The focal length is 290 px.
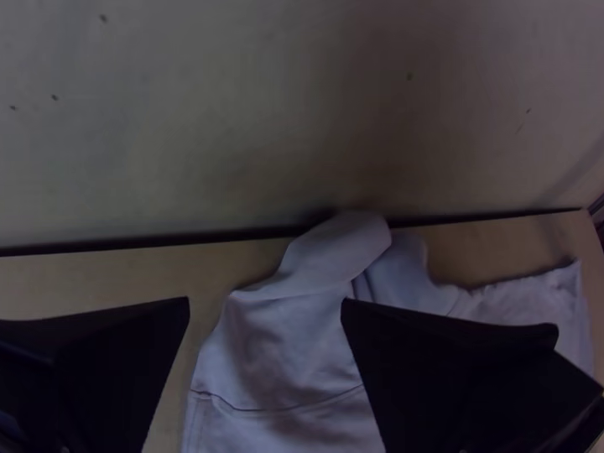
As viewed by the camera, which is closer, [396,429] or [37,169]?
[396,429]

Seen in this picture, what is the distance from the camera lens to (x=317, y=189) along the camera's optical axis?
0.23 m

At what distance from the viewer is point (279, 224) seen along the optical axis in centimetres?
26.5

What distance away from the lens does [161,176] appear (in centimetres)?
17.8

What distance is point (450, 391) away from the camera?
5.0 cm

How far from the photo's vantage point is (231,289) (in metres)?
0.21

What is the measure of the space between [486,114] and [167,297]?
0.29m

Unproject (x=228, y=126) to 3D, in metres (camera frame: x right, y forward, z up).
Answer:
(-0.041, 0.157, 0.058)

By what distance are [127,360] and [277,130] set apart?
5.79 inches

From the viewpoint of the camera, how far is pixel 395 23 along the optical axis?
115mm

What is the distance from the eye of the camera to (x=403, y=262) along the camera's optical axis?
0.21 m

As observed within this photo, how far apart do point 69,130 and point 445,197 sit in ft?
1.08

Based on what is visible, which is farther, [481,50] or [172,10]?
[481,50]

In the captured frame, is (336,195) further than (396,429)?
Yes

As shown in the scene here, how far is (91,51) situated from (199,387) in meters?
0.21

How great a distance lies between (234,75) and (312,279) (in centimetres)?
14.3

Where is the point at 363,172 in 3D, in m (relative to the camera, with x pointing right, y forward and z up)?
(0.049, 0.223, 0.042)

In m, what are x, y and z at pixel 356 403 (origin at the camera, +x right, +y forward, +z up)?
(0.046, 0.191, -0.135)

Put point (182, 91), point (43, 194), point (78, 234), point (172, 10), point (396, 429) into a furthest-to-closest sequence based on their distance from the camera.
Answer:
1. point (78, 234)
2. point (43, 194)
3. point (182, 91)
4. point (172, 10)
5. point (396, 429)

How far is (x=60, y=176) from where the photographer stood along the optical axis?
0.14 meters

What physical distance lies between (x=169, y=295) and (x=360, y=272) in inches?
5.64

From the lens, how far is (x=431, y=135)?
19.8 centimetres

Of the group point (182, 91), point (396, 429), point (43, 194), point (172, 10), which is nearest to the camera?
point (396, 429)
